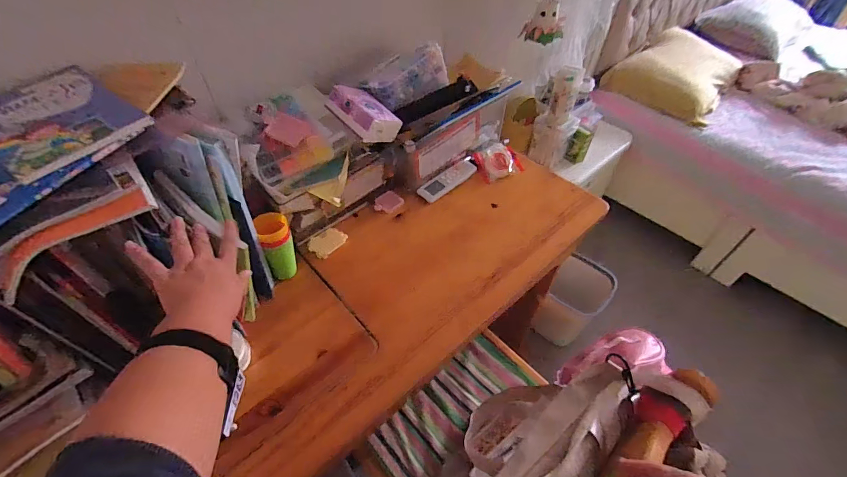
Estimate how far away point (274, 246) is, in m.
0.656
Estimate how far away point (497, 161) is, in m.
0.919
